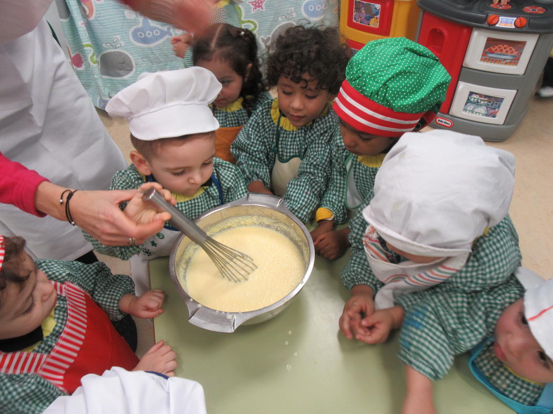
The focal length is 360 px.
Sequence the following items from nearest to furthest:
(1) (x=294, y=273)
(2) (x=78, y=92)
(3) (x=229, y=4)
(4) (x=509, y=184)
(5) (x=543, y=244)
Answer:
(4) (x=509, y=184) < (1) (x=294, y=273) < (2) (x=78, y=92) < (5) (x=543, y=244) < (3) (x=229, y=4)

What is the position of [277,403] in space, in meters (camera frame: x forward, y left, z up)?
(0.67, 0.00, -0.37)

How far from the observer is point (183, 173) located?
0.89 metres

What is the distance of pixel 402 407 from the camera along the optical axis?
656 mm

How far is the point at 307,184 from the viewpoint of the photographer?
3.47ft

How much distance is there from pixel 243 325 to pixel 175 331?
0.49 ft

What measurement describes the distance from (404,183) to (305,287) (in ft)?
1.26

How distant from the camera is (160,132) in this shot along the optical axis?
0.79m

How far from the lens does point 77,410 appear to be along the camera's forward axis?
0.43 meters

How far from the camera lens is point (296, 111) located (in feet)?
3.57

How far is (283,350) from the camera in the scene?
0.74m

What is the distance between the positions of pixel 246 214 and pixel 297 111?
0.38 m

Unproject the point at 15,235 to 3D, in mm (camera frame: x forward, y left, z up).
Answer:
(1032, 753, -81)

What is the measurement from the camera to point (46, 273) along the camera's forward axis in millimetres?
850

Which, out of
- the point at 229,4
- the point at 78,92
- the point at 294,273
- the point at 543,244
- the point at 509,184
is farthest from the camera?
the point at 229,4

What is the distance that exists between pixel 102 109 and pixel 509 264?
2540 mm

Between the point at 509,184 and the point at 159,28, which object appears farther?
the point at 159,28

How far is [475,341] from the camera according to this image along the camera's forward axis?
66cm

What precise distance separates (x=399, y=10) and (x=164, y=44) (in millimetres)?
1417

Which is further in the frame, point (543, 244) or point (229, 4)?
point (229, 4)

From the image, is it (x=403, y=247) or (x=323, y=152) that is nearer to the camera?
(x=403, y=247)

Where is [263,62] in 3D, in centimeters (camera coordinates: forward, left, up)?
(133, 5, 54)

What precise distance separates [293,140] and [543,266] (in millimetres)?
1151
